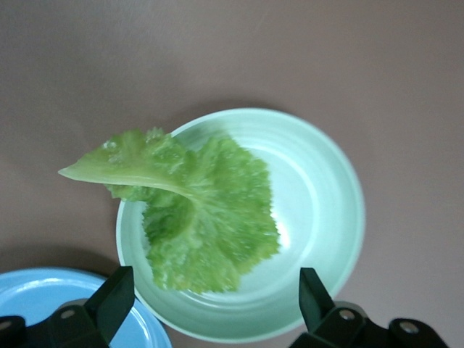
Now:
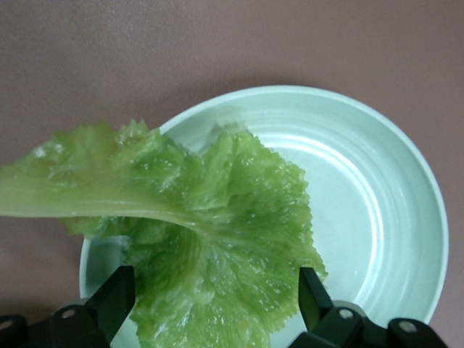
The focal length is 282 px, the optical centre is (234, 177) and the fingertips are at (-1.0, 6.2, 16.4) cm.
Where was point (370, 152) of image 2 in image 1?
[312, 154]
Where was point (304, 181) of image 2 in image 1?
[267, 171]
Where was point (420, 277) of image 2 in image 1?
[346, 238]
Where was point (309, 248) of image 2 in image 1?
[268, 217]
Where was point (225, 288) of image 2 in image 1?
[210, 241]
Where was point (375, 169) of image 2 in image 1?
[315, 165]
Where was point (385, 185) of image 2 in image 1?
[322, 177]
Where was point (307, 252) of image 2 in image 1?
[267, 220]
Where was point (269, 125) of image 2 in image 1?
[244, 132]
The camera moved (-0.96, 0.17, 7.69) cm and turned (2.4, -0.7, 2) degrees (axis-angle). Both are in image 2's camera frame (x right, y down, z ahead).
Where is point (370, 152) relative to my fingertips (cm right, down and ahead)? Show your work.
Match in image 1: (312, 154)
Lens distortion: small
Corrected for the turn = (312, 154) rotated by (-2.4, 0.7, -2) degrees = (315, 163)
Parallax in x = 315 - 370 = -55 px
Pixels from centre = 315 - 234 = 81 px
Depth = (focal length · move right - pixels from centre · move ahead) / parallax = (282 · (-0.96) - 81 · 7.69) / (-55) = (-270.72 - 622.89) / (-55) = -893.61 / (-55) = 16.2 cm
Right of the camera = (x - centre x) · depth / focal length = (370 - 234) · 16.2 / 282 = 7.8 cm
Down from the camera = (y - centre y) · depth / focal length = (152 - 177) · 16.2 / 282 = -1.4 cm
Offset = (right, down, depth) - fingertips = (7.8, -1.4, 16.2) - (-1.0, 6.2, 16.4) = (8.8, -7.6, -0.2) cm
Between the fingers? no
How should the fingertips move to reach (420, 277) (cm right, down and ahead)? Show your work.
Match in image 1: (346, 238)
Lens distortion: small
Corrected for the turn = (346, 238) rotated by (-2.4, 0.7, -2) degrees = (353, 247)
Parallax in x = 353 - 420 = -67 px
Pixels from centre = 353 - 234 = 119 px
Depth = (focal length · move right - pixels from centre · move ahead) / parallax = (282 · (-0.96) - 119 · 7.69) / (-67) = (-270.72 - 915.11) / (-67) = -1185.83 / (-67) = 17.7 cm
Right of the camera ≈ 11.8 cm
Down from the camera ≈ 6.4 cm
Offset = (right, down, depth) - fingertips = (11.8, 6.4, 17.7) - (-1.0, 6.2, 16.4) = (12.8, 0.2, 1.3) cm
Between the fingers? no
